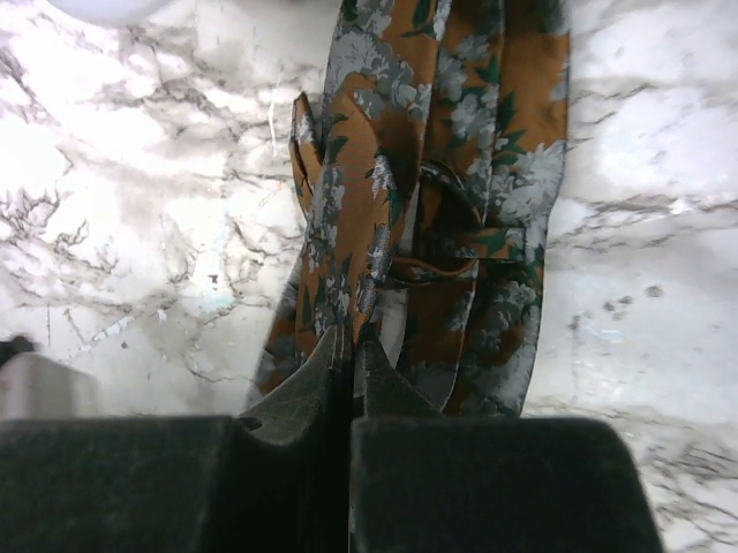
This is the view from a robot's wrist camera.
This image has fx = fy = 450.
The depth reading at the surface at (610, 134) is 8 in.
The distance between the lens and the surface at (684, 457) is 8 in.
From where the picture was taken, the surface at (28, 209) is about 12 in away.
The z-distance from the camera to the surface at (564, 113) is 7 in.
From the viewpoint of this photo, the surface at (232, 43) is 9 in away.
